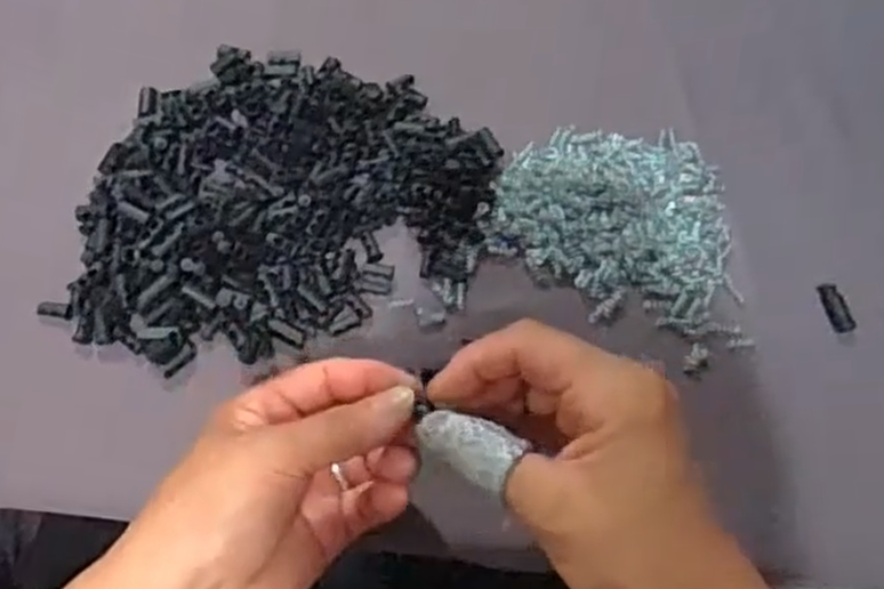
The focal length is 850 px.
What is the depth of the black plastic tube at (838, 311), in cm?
42.4
